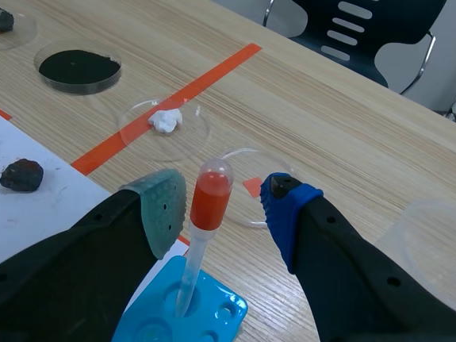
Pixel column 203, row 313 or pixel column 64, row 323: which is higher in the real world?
Pixel column 64, row 323
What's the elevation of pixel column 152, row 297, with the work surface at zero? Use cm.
7.3 centimetres
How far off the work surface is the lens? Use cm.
24.1 centimetres
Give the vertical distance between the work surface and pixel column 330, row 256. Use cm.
17.4 centimetres
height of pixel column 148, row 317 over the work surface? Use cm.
7.3 centimetres
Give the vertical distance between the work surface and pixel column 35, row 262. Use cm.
17.5 centimetres
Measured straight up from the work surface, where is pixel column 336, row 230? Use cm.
17.6 centimetres
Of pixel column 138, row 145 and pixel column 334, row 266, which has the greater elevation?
Pixel column 334, row 266
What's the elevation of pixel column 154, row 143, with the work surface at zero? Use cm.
0.0 centimetres
